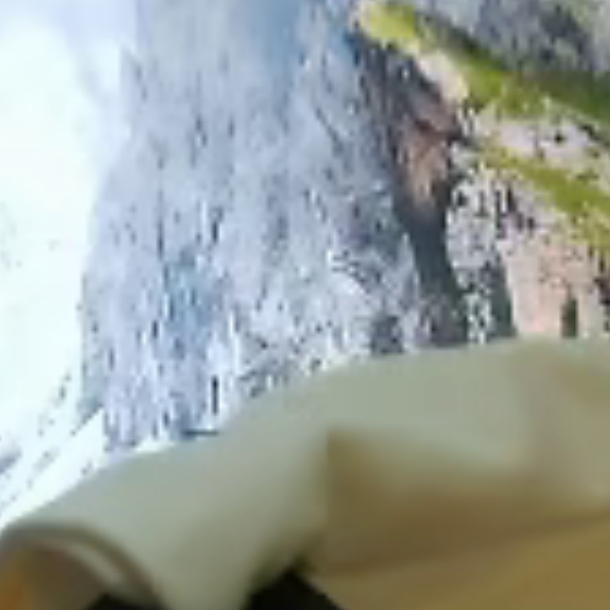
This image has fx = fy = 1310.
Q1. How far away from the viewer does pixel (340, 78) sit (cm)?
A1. 52.6

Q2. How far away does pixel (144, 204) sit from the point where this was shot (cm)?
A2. 48.6

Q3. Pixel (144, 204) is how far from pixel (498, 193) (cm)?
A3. 14.8

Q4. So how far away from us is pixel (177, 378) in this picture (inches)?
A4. 18.8

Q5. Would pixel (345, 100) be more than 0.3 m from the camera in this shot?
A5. yes

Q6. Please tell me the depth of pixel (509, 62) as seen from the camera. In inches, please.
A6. 21.8

